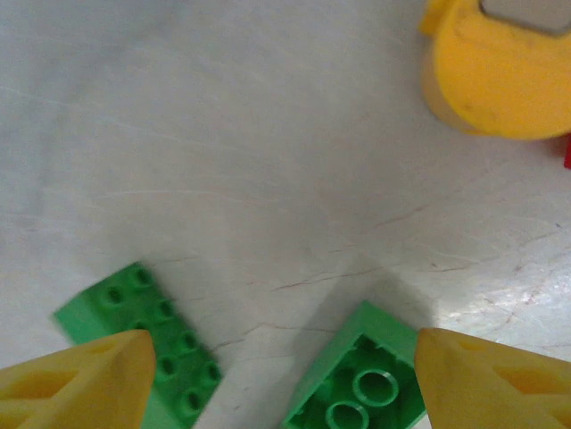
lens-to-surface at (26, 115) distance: 15 cm
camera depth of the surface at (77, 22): 13 cm
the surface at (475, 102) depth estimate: 8 cm
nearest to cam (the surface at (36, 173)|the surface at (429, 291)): the surface at (429, 291)
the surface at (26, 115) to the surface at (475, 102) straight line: 17 cm
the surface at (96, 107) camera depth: 14 cm
